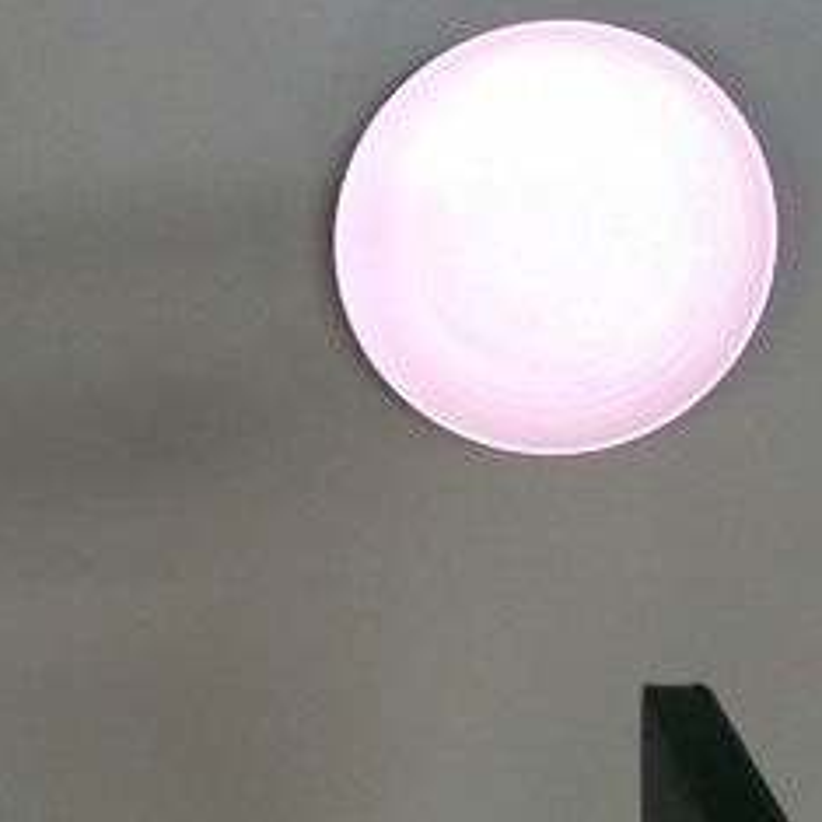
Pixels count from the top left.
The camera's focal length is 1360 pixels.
Question: Is the plate at (554, 222) narrow enough to fit in a gripper that opens to 30 centimeters?
Answer: Yes.

Question: Which way, right or left, should the plate at (554, 222) be shifted to be centred horizontally in the image?
Answer: Left.

